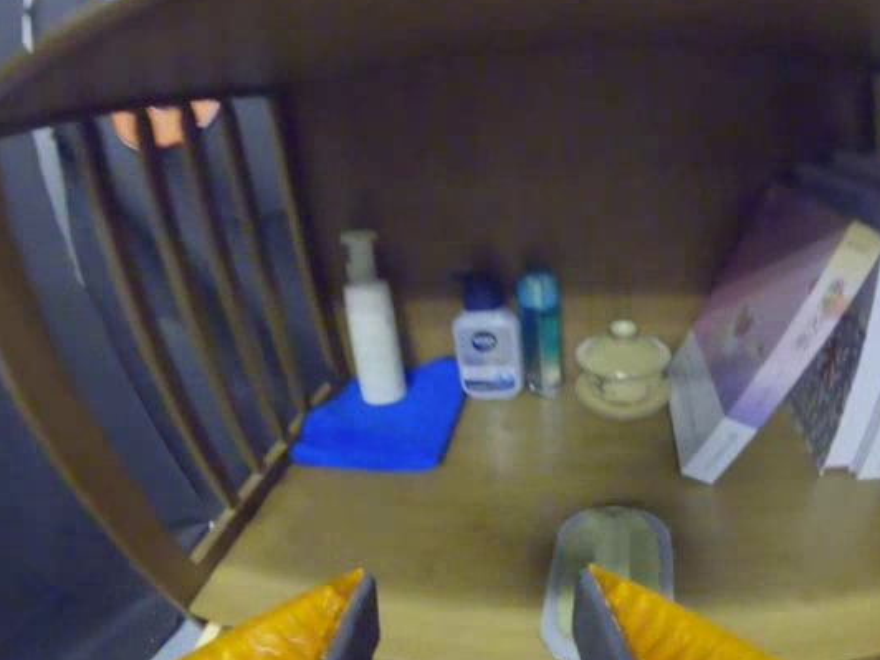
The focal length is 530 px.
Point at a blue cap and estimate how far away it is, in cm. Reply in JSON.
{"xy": [535, 288], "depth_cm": 45.4}
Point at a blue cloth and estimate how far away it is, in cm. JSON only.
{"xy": [366, 437], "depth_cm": 44.6}
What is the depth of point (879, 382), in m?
0.311
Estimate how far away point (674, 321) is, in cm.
49.1
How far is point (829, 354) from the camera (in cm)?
36.1
